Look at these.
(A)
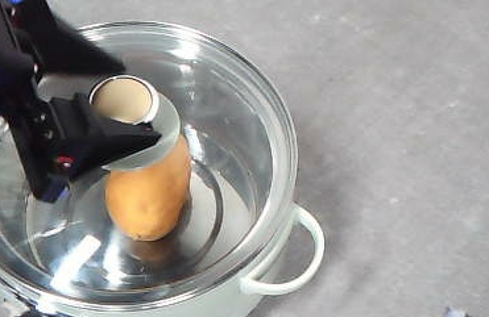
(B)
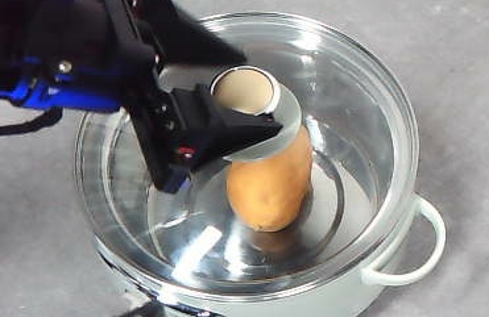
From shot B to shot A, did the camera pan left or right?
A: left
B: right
B
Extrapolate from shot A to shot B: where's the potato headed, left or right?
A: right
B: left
A
